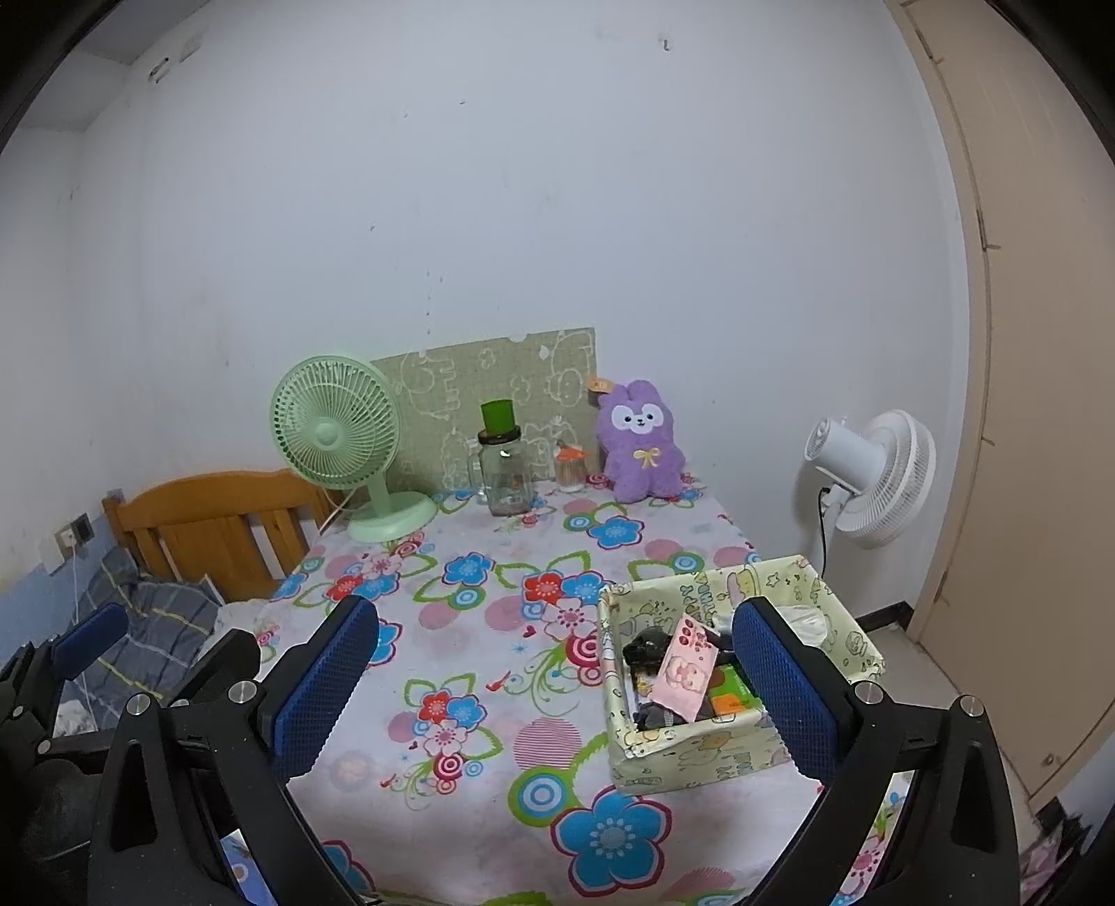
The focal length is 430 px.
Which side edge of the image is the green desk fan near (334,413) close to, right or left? Left
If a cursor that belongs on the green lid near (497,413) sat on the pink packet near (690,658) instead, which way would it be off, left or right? Right
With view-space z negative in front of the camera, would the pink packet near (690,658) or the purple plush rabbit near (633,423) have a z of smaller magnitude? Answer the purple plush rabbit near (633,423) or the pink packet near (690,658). The pink packet
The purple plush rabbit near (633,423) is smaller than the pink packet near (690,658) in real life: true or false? False
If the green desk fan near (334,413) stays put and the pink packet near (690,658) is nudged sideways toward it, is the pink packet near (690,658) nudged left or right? Left
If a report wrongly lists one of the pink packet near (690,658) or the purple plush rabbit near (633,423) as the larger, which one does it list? The pink packet
